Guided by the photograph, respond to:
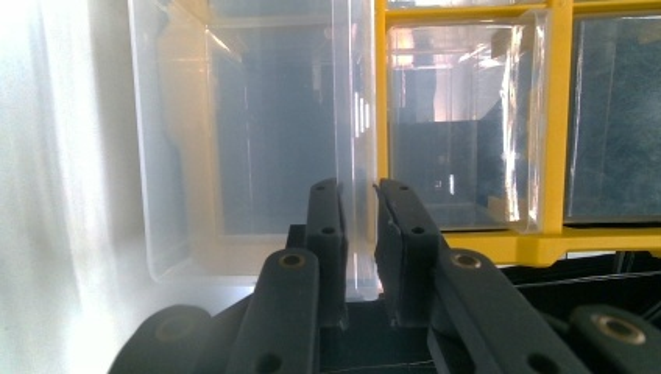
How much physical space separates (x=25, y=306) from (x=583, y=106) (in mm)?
255

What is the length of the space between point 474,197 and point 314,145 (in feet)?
0.314

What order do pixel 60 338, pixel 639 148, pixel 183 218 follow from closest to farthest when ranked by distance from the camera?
pixel 60 338 → pixel 183 218 → pixel 639 148

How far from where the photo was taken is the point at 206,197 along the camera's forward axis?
0.176 meters

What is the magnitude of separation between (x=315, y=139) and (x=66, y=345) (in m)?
0.127

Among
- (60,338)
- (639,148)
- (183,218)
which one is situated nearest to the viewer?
(60,338)

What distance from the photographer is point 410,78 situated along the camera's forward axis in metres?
0.185

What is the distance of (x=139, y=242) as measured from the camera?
0.147 metres

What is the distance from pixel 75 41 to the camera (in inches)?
4.69

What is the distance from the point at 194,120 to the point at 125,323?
9.5cm

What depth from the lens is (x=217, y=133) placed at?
0.174m

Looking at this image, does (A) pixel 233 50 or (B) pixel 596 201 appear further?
(B) pixel 596 201

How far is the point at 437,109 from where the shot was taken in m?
0.188

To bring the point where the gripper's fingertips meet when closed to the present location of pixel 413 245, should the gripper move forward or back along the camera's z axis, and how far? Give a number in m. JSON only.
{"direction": "back", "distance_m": 0.039}

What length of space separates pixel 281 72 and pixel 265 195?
0.207 ft

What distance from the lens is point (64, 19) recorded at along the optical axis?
4.53 inches

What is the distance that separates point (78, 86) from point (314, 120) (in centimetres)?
9.7

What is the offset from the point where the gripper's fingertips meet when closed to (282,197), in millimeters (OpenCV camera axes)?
(-34, -1, 66)

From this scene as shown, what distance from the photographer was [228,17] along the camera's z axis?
0.531ft

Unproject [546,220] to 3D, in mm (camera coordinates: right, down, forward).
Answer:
(119, 19, 185)

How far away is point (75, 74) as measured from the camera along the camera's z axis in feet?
0.390

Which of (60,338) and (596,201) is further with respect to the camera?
(596,201)

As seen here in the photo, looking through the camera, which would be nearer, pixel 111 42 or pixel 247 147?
pixel 111 42

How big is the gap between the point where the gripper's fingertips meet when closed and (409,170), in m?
0.087

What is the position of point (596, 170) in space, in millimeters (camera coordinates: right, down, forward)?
(149, -9, 188)

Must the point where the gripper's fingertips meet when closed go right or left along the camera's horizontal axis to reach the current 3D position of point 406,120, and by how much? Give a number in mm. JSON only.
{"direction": "right", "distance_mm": 33}

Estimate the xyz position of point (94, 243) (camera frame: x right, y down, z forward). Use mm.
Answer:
(-88, 21, 125)
